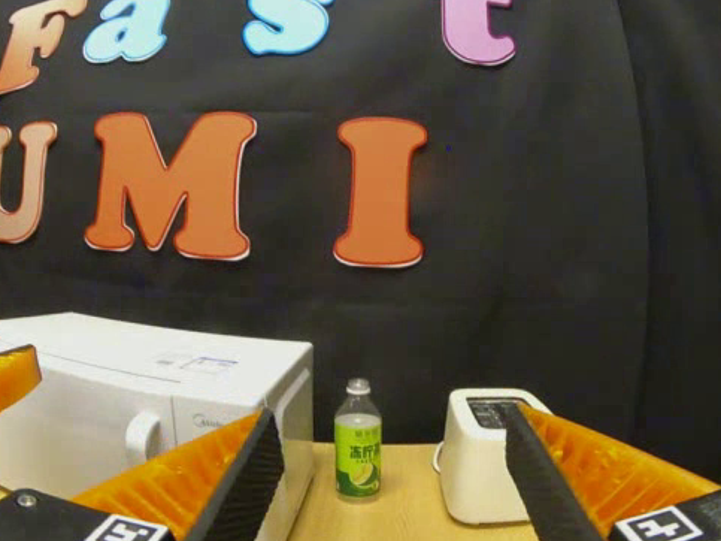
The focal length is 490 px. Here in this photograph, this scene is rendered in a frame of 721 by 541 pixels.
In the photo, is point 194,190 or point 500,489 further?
point 194,190

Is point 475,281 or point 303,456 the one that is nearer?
point 303,456

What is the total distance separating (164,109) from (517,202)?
2.361 ft

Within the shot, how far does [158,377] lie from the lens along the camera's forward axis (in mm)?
425

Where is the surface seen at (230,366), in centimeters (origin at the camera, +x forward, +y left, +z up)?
(49.3, 14.0, -12.2)

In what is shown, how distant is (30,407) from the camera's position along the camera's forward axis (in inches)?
15.66

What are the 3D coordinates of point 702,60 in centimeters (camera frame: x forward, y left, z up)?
(64.9, -66.4, 43.2)

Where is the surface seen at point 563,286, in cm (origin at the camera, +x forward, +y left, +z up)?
(82.8, -37.7, -4.3)

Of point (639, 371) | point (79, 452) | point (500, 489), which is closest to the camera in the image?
point (79, 452)

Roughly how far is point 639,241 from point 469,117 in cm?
43.6

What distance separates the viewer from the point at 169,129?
84.0 cm

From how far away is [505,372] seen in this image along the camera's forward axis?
844mm

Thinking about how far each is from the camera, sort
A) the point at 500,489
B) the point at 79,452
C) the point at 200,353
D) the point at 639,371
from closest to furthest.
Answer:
the point at 79,452 < the point at 500,489 < the point at 200,353 < the point at 639,371

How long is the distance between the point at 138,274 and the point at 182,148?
0.292m

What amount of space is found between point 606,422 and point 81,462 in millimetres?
884

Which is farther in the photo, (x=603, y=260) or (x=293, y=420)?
(x=603, y=260)

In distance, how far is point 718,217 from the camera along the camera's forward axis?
650 millimetres

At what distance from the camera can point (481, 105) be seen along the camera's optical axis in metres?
0.825

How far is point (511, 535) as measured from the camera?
0.469 metres

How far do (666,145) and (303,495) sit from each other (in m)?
0.938

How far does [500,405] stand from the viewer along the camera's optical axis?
57.2cm

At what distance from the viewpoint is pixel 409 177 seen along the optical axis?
836mm

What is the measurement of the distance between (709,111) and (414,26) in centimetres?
61.8
